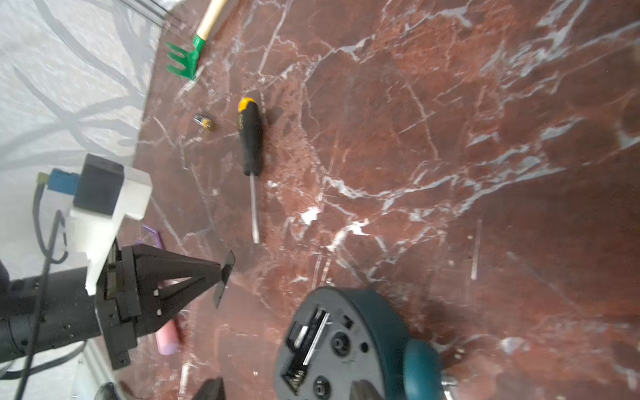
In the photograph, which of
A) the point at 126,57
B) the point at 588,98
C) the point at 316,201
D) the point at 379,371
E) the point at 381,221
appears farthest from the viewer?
the point at 126,57

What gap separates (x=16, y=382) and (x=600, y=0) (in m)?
0.995

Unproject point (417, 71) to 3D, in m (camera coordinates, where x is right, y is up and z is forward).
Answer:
(0.072, 0.091, 0.243)

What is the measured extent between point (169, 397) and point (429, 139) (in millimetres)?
429

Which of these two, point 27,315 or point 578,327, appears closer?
point 578,327

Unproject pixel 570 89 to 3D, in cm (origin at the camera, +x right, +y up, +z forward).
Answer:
(13.6, 5.5, 18.4)

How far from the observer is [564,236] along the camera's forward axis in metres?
0.170

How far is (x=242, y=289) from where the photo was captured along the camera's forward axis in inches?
12.33

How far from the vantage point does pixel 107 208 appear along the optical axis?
18.7 centimetres

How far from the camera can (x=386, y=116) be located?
0.821 ft

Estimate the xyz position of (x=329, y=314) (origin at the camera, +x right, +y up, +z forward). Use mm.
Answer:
(5, -68, 181)

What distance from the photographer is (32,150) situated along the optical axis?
0.534 metres

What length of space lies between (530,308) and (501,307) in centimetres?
1.3

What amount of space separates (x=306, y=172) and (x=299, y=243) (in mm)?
66

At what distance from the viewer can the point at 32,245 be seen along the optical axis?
0.538 meters

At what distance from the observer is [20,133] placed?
20.45 inches

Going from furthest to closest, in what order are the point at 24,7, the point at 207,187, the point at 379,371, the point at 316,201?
the point at 24,7 → the point at 207,187 → the point at 316,201 → the point at 379,371

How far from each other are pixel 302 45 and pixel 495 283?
28.1 centimetres

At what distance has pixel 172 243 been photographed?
0.436 meters

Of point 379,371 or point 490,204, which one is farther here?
point 490,204

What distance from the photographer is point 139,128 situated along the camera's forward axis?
68.8 centimetres

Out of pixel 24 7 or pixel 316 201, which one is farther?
pixel 24 7

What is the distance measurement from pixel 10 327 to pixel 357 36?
14.00 inches
